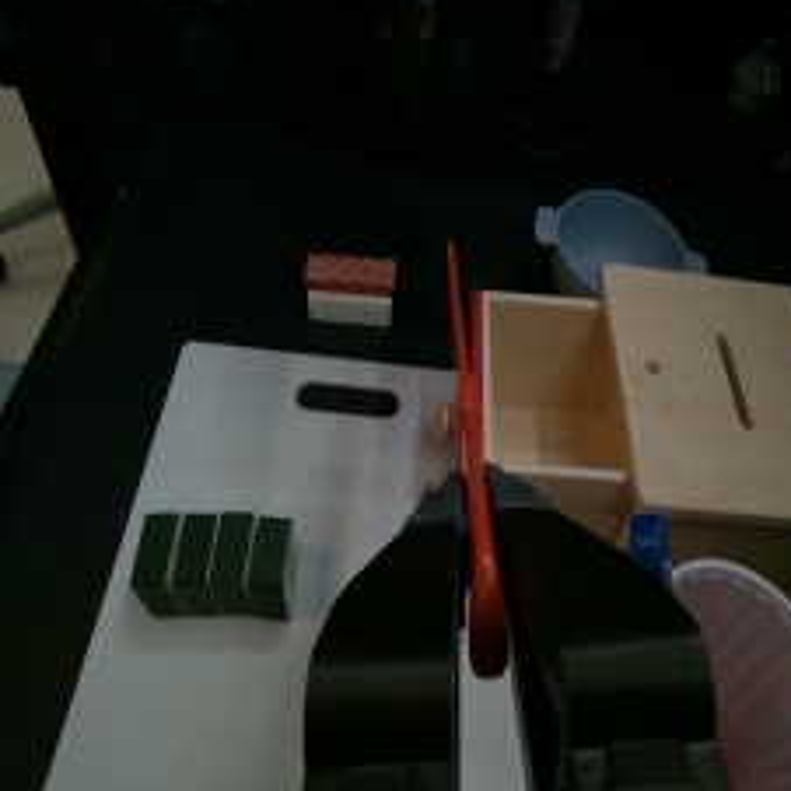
Q1. Which way should the camera pan to push the sushi roll further from the centre of the view, left or right? Return JSON.
A1. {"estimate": "right"}

Q2. If someone viewed this photo upside down, would the red striped toy look higher than the sushi roll to them? Return JSON.
A2. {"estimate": "no"}

Q3. To guide a person at the camera from the sushi roll to the red striped toy, do I say go right or left? Return JSON.
A3. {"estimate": "right"}

Q4. Once the photo is flipped top to bottom, which side of the frame holds the blue-grey bowl seen at 624,229, right or left? Return JSON.
A4. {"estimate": "right"}

Q5. Would the test x > width / 2 evaluate to true for the white cutting board seen at 246,439? Return JSON.
A5. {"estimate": "no"}

